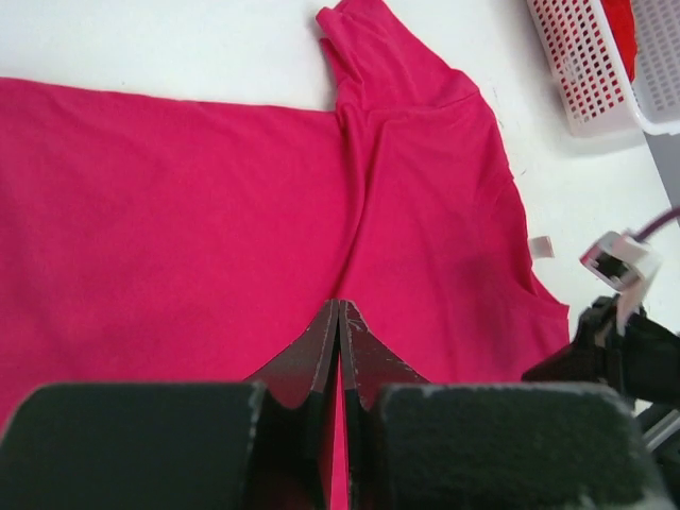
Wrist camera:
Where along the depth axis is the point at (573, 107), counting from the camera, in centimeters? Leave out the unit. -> 55.4
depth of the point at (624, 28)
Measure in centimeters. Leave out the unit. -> 56.7
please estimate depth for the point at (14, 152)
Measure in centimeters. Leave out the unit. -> 31.4
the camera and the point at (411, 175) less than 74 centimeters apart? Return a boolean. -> true
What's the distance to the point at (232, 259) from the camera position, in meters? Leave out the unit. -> 0.363
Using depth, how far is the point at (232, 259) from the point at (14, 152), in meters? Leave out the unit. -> 0.181
